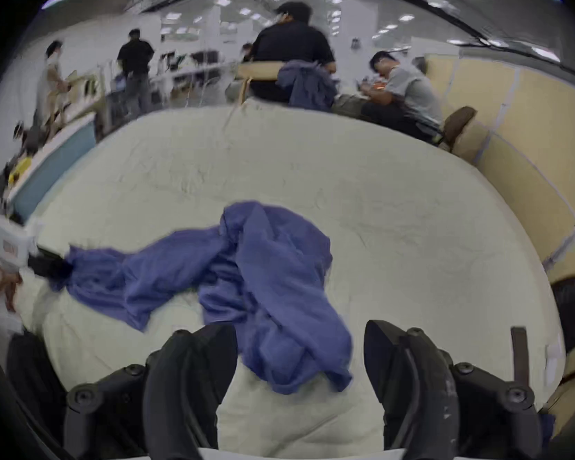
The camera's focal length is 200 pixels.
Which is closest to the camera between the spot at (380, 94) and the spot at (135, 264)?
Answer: the spot at (135, 264)
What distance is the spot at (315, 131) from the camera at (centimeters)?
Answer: 60.9 cm
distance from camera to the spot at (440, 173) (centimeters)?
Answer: 50.7 cm
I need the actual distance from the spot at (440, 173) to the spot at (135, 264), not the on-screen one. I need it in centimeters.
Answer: 82.0 cm
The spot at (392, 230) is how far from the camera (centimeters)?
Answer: 31.7 cm
